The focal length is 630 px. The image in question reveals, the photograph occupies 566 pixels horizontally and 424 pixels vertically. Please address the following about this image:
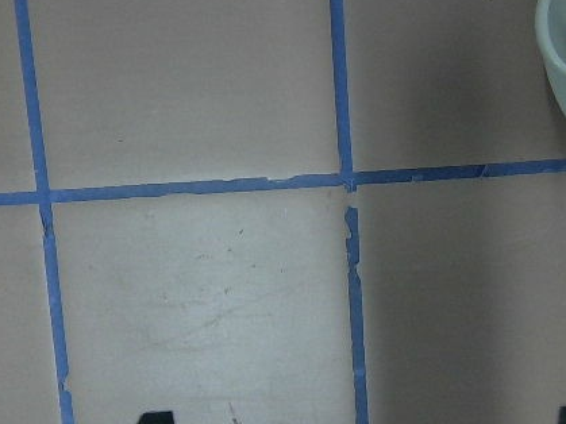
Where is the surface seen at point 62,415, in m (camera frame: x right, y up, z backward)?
(-0.179, -0.165, -0.522)

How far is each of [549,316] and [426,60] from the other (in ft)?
0.723

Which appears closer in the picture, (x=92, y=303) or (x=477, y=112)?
(x=477, y=112)

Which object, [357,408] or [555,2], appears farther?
[357,408]

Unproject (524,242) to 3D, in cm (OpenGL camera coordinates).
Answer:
(18.6, -2.3, -47.4)

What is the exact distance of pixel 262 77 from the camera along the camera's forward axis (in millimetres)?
473

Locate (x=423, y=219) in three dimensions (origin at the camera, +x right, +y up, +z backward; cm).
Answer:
(10.8, -0.6, -47.8)

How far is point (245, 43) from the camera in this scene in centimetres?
47.1

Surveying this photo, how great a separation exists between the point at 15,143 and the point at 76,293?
0.126 metres

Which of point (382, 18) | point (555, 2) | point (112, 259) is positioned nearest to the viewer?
point (555, 2)

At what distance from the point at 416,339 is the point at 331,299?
0.244 feet

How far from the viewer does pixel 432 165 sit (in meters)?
0.472

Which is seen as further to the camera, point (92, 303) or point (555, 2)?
point (92, 303)

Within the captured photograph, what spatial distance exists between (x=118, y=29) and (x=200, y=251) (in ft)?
0.592

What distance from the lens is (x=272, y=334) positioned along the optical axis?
0.498 metres

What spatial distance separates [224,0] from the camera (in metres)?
0.468

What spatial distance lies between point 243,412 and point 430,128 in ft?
0.881

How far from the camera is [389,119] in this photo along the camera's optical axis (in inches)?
18.49

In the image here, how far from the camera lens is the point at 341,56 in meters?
0.466

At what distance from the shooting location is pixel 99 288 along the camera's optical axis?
505mm

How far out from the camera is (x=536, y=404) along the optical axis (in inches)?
19.33

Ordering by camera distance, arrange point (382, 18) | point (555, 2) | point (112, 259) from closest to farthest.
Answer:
point (555, 2) → point (382, 18) → point (112, 259)

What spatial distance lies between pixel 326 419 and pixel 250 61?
0.945ft
